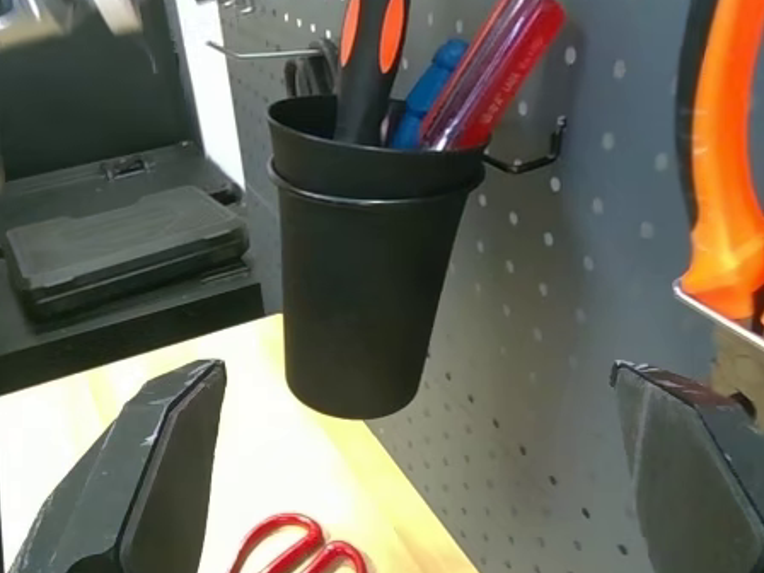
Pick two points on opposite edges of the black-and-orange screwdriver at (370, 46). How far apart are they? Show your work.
Actual size ≈ 2.3 cm
Opposite edges: (342, 42), (400, 52)
Size in pixels = √((400 - 342)² + (52 - 42)²) = 59 px
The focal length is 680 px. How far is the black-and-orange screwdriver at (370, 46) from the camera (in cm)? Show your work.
Depth = focal length · actual size / size in pixels = 680 · 2.3 / 59 = 26.5 cm
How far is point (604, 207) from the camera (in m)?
0.252
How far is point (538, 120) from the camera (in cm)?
27.1
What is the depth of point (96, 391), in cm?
63.3
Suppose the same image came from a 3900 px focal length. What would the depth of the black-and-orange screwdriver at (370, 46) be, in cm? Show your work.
Depth = focal length · actual size / size in pixels = 3900 · 2.3 / 59 = 152.0 cm
